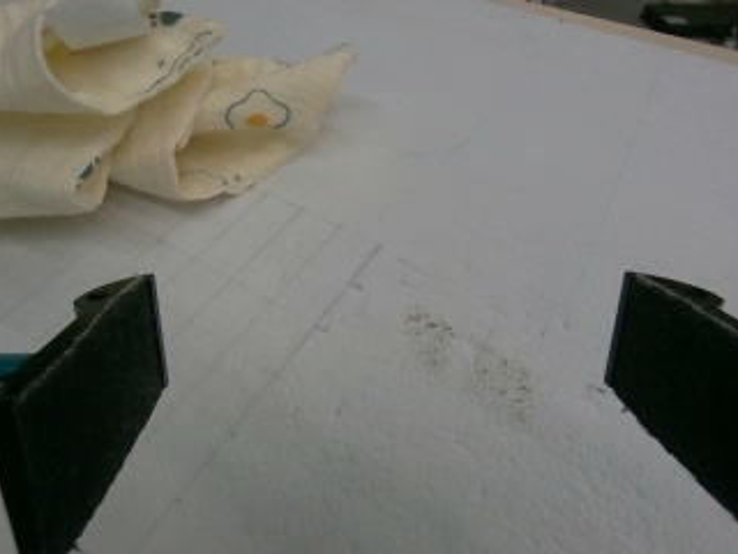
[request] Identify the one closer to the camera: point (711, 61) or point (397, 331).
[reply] Point (397, 331), by the look of it.
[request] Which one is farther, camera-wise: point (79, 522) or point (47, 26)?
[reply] Point (47, 26), by depth.
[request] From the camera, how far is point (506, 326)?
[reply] Close to 18.6 centimeters.
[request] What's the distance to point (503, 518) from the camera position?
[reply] 14.3 centimeters or so.
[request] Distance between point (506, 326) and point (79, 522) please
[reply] My estimate is 15.2 centimeters.
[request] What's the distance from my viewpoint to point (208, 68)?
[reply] Roughly 20.7 centimeters from the viewpoint.
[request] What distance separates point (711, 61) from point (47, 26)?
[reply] Close to 37.0 centimeters.
